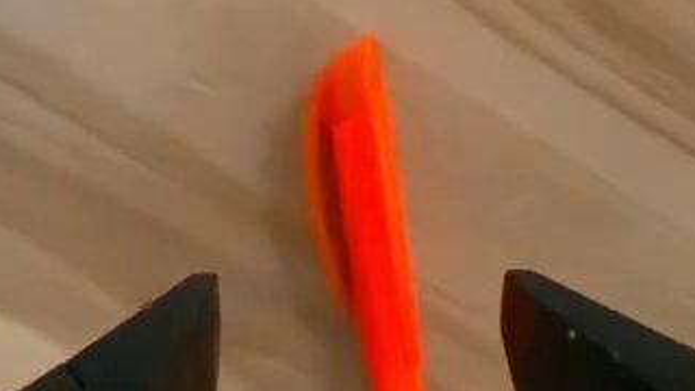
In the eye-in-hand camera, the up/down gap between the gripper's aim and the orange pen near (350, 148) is 1.6cm up.
